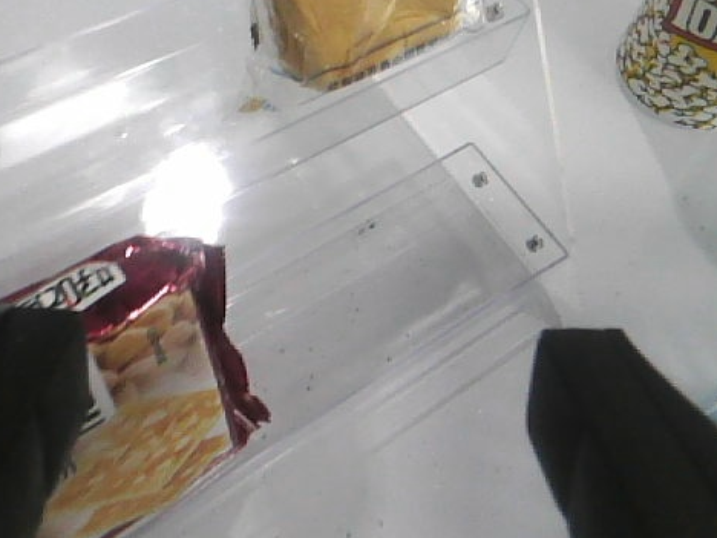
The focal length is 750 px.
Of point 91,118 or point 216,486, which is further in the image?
point 91,118

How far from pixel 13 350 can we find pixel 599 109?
433mm

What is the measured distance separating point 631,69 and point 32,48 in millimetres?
362

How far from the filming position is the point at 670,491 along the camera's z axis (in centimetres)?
8.0

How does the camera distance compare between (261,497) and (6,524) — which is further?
(261,497)

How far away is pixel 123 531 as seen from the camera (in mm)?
308

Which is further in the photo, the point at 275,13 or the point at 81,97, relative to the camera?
the point at 81,97

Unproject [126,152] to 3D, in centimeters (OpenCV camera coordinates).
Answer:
(-12.7, -6.3, 40.2)

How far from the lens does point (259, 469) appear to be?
34.5cm

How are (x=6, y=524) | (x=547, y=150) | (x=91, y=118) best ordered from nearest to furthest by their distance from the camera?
(x=6, y=524)
(x=91, y=118)
(x=547, y=150)

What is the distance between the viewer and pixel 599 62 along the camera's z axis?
1.590 ft

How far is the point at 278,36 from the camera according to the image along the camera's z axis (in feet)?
0.910

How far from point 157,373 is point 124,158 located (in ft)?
0.602

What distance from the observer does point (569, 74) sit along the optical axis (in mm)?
477

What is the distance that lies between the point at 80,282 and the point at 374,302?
0.588 feet

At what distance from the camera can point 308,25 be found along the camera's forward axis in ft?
0.899

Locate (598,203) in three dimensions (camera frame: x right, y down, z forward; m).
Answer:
(0.137, -0.038, 0.436)

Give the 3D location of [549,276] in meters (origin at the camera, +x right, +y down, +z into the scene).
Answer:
(0.102, 0.004, 0.411)

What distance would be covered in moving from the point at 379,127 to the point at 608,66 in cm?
16.2

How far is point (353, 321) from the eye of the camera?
38.2cm

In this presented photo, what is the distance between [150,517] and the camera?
0.316 metres

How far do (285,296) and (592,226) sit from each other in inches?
7.03

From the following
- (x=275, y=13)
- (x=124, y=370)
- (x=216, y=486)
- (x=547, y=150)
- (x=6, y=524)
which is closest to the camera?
(x=6, y=524)
